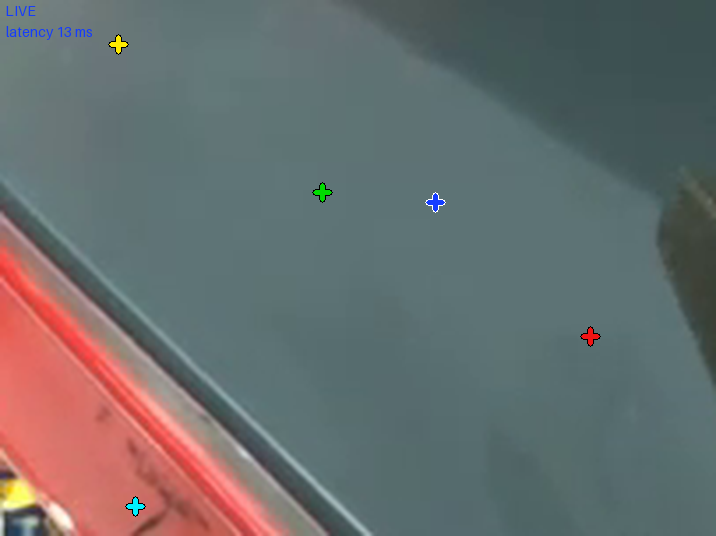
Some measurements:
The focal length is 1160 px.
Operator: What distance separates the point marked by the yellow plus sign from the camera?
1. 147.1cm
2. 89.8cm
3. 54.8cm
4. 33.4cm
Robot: 4
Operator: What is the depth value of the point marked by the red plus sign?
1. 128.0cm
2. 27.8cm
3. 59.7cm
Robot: 2
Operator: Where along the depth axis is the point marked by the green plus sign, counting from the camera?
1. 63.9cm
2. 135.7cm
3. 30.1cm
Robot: 3
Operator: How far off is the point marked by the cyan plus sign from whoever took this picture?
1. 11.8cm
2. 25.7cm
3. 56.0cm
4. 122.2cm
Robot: 2
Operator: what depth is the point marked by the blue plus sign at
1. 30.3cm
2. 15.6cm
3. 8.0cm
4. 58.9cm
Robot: 1
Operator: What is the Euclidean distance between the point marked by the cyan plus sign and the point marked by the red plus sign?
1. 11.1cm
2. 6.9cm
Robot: 1
